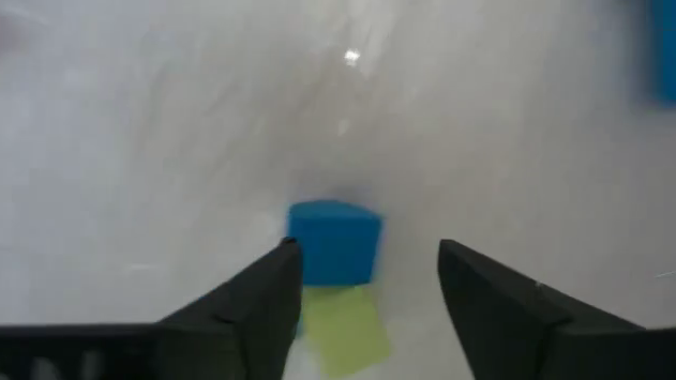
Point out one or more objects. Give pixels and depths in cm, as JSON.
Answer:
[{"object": "yellow-green block", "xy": [343, 330], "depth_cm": 13.8}, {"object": "blue block", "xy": [334, 243], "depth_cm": 12.4}]

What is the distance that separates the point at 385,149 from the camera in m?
0.150

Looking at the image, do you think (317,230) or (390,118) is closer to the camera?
(317,230)

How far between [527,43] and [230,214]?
0.478 feet

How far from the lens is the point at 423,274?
170mm

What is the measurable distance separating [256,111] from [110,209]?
7.2cm

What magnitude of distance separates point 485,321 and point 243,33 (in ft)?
0.408

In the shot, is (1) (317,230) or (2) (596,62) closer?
(1) (317,230)

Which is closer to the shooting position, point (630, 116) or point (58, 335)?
point (58, 335)

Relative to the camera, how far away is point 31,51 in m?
0.124

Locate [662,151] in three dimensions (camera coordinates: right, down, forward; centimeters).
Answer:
(16.0, -1.9, 16.9)

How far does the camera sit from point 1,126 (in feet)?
0.422

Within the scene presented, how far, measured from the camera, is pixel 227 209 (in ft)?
0.487

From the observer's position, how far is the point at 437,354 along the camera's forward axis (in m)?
0.185

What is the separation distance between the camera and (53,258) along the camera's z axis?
144 mm

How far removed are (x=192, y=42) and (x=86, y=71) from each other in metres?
0.040

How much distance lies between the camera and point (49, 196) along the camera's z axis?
13.8cm

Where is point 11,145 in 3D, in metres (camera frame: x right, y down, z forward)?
(-0.123, -0.017, 0.131)
